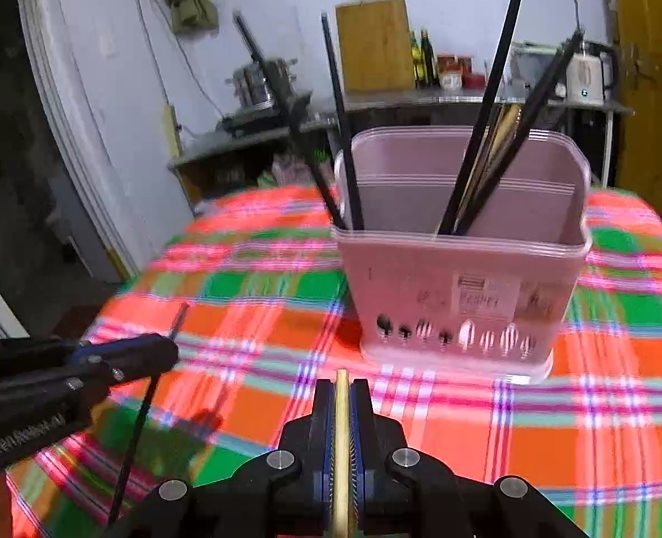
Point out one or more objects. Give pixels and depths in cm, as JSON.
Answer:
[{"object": "pink plastic basket", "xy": [459, 286], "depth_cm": 18.0}]

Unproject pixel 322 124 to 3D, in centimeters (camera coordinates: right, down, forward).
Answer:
(-3.2, -50.0, 112.0)

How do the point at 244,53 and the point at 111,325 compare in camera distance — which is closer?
the point at 111,325

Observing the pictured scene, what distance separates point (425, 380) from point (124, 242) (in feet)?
4.356

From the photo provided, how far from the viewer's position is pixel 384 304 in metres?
0.213

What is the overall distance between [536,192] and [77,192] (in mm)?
1523

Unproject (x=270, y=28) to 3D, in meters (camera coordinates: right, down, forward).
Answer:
(-0.285, -1.145, 1.331)

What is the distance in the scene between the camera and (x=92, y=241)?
60.21 inches

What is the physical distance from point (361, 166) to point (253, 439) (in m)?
0.201

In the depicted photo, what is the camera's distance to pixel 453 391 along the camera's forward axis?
208 millimetres

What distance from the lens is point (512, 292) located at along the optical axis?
16.8cm

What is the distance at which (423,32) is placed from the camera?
1.196m

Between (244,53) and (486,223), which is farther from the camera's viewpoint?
(244,53)

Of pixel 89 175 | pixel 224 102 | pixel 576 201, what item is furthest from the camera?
pixel 224 102

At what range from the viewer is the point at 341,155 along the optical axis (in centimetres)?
20.9

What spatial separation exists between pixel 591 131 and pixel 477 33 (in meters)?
0.639

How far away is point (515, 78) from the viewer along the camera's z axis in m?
1.188

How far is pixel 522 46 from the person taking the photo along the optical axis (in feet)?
3.253
